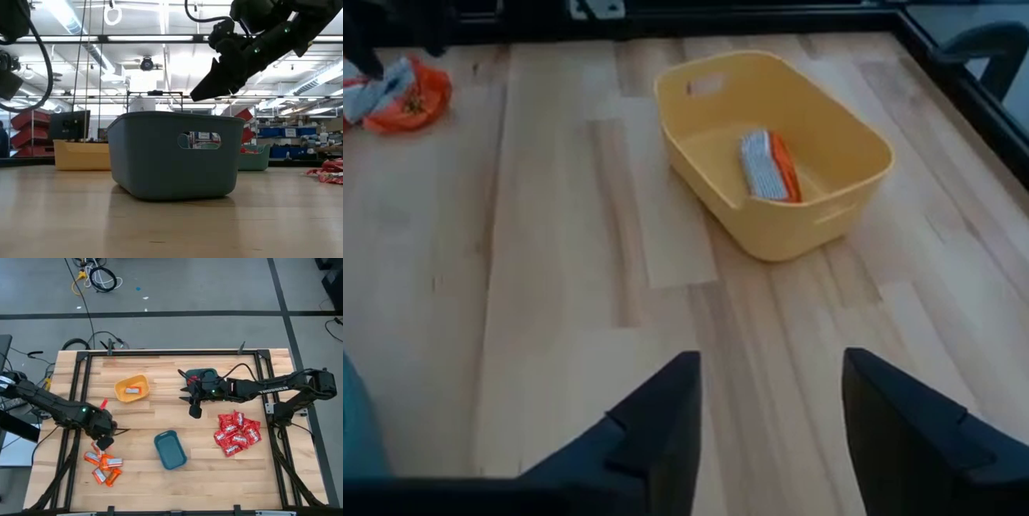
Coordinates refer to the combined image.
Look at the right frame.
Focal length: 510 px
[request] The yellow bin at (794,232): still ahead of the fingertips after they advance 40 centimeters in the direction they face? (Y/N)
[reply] N.
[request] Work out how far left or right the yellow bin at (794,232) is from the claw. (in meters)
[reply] 0.04 right
